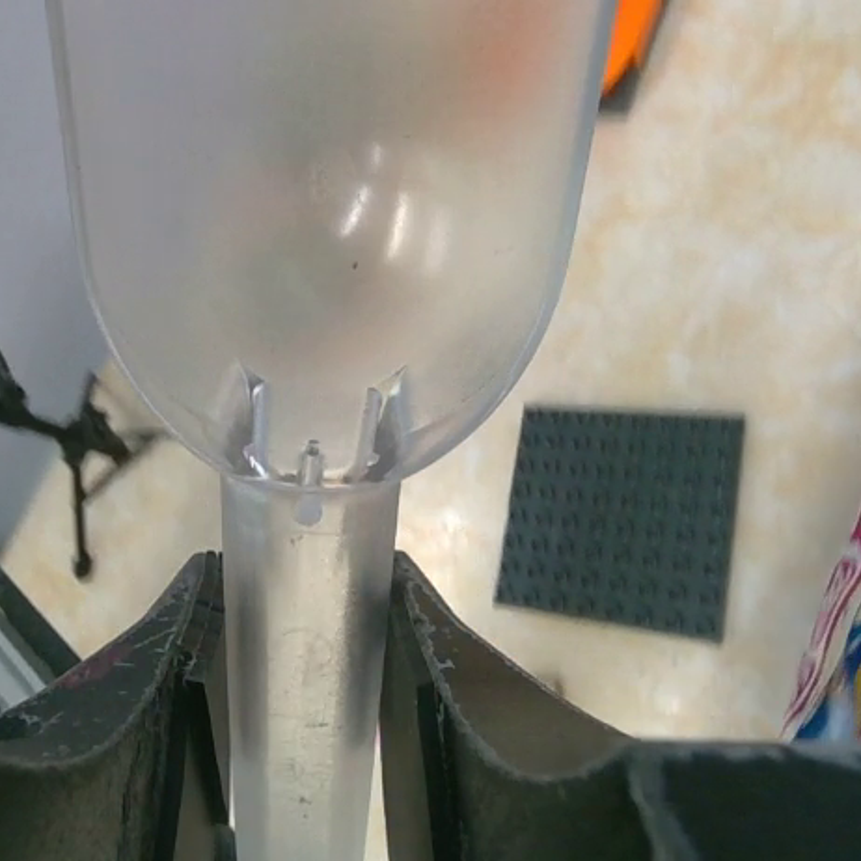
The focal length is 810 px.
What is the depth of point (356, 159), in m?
0.081
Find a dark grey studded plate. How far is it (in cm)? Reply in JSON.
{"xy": [627, 476], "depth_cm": 46.9}
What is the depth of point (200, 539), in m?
0.638
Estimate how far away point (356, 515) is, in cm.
10.1
